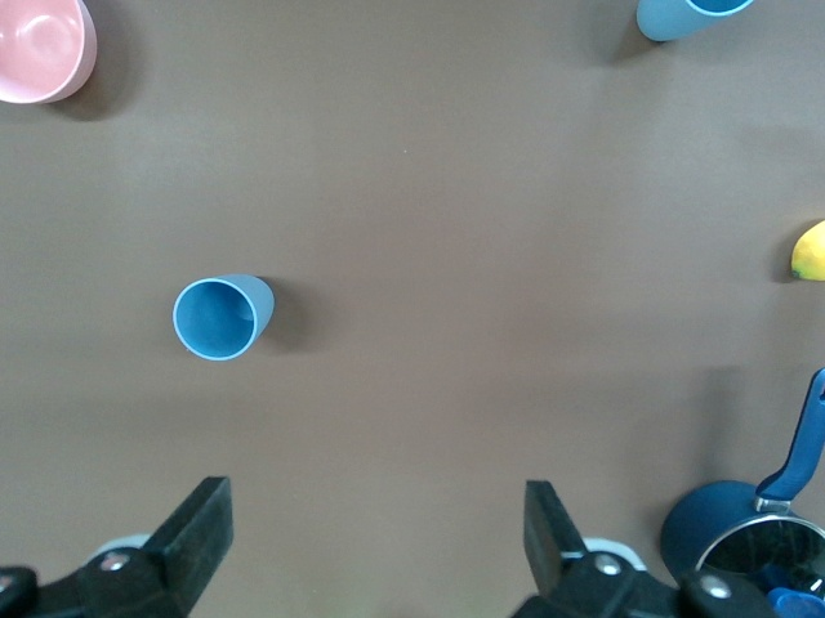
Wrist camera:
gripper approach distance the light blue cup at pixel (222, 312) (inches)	14.9
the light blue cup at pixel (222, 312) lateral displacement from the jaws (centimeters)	left by 19.4
